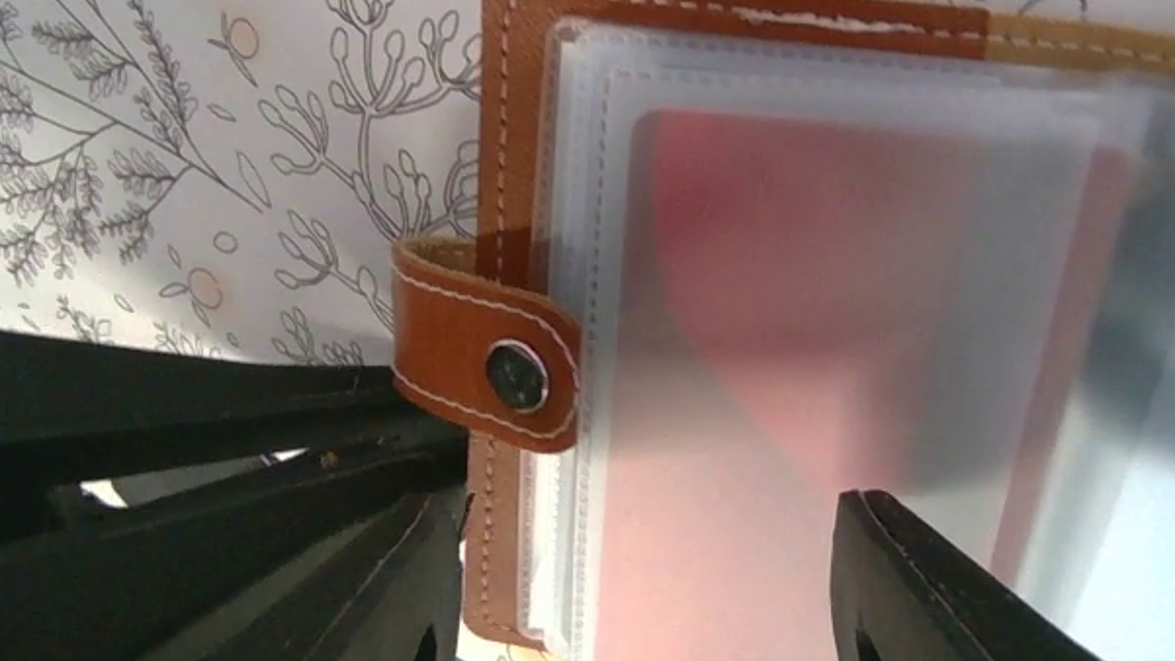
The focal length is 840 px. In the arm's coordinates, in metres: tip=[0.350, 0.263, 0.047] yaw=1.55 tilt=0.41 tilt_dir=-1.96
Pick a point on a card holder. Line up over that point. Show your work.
Card holder: at (1064, 171)
Going straight down, the gripper lands at: (702, 467)
Gap right in the picture ~ 0.038 m
Gap up in the picture ~ 0.040 m
Picture right, in the arm's axes = (cos(yaw), sin(yaw)) = (cos(1.55), sin(1.55)) = (0.021, 1.000)
Picture up, in the arm's axes = (-sin(yaw), cos(yaw)) = (-1.000, 0.021)
Move = gap right * picture right + gap up * picture up = 0.038 * (0.021, 1.000) + 0.040 * (-1.000, 0.021) = (-0.039, 0.039) m
Target = tip + move = (0.350, 0.263) + (-0.039, 0.039) = (0.311, 0.302) m
Distance to move = sqrt((-0.039)**2 + 0.039**2) = 0.055 m
Already lined up (within 0.02 m)? 0.055 >= 0.02, so no
